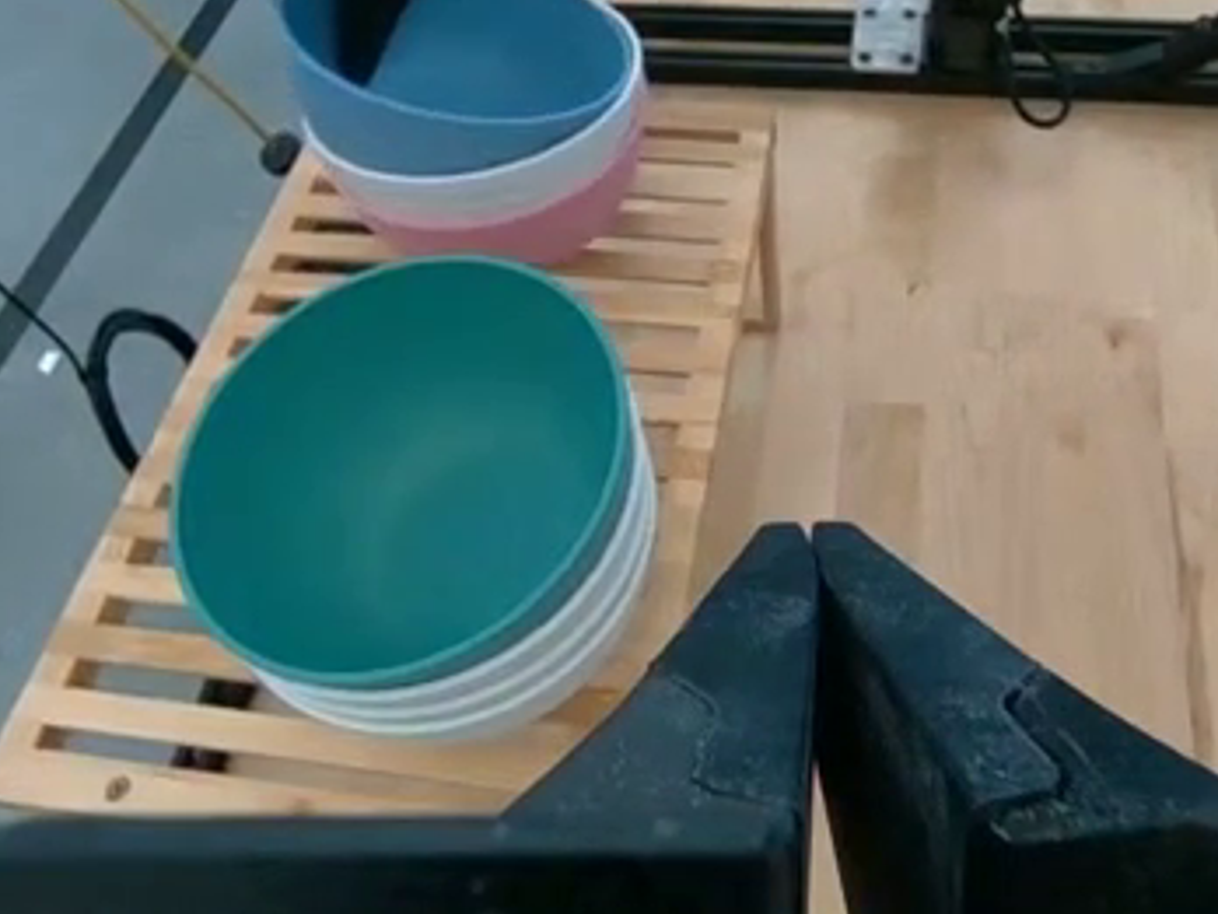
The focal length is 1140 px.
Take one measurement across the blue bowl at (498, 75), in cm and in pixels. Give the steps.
Real span ≈ 14.4 cm
Edges: (290, 69), (626, 59)
Apparent span = √((626 - 290)² + (69 - 59)²) = 336 px
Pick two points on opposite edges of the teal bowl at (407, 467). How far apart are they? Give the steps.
Real span ≈ 14.8 cm
Edges: (232, 649), (579, 302)
Apparent span = √((579 - 232)² + (649 - 302)²) = 491 px
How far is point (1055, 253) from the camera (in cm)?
75.6
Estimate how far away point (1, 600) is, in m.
1.584
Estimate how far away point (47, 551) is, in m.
1.624
